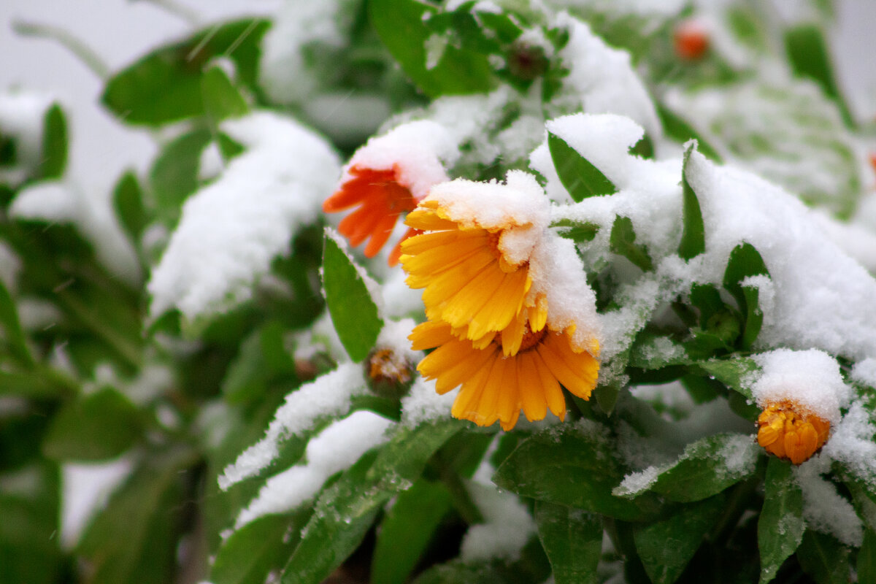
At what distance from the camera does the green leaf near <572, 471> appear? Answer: The camera is 10.3 inches from the green leaf near <572, 471>.
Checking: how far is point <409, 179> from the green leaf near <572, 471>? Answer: It comes to 3.5 inches.
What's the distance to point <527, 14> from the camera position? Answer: Roughly 12.8 inches.
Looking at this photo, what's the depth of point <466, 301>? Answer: Close to 9.3 inches.
